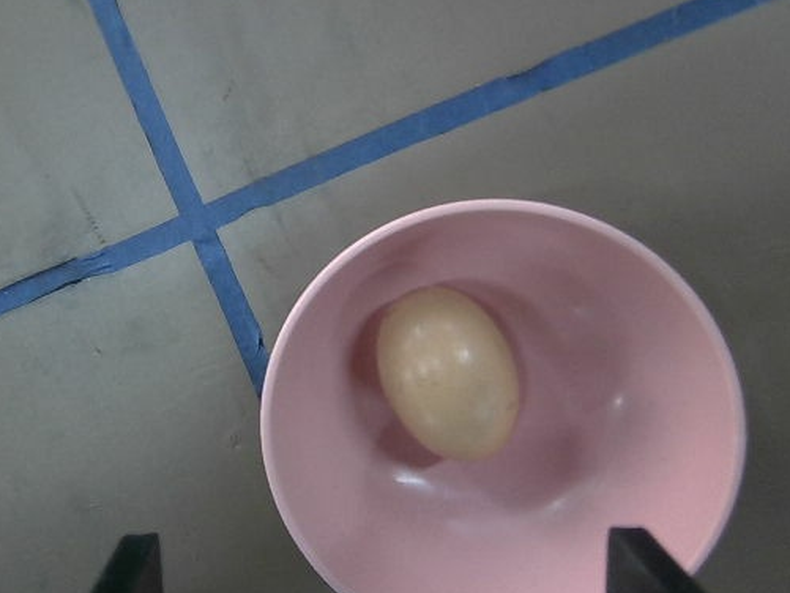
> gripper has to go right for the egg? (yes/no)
yes
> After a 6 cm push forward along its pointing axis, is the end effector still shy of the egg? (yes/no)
yes
